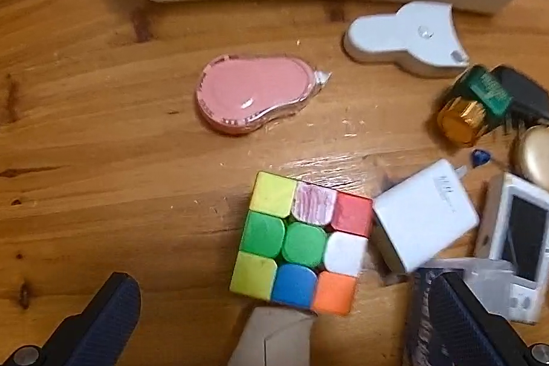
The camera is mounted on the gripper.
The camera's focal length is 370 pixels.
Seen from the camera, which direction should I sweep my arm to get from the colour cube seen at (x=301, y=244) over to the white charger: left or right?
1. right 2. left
1
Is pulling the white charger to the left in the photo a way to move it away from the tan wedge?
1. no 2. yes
1
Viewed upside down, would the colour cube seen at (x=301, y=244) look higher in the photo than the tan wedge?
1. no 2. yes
1
